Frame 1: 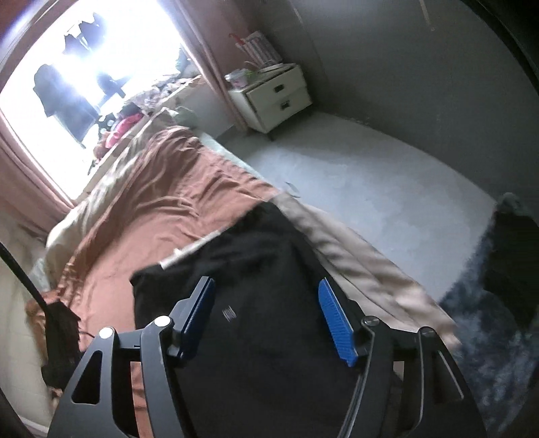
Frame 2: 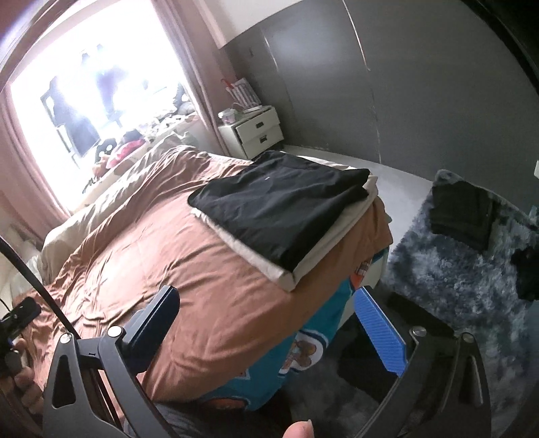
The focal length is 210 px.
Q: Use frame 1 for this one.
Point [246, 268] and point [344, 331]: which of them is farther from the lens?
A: point [246, 268]
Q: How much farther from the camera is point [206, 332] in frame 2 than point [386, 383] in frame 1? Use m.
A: 0.328
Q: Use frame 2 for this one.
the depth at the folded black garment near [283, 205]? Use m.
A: 0.426
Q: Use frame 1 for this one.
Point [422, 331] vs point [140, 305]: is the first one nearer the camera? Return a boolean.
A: True
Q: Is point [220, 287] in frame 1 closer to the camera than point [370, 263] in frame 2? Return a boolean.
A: True
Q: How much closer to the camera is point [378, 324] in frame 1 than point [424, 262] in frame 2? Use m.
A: 0.672
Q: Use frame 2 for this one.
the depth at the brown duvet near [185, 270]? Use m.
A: 0.508
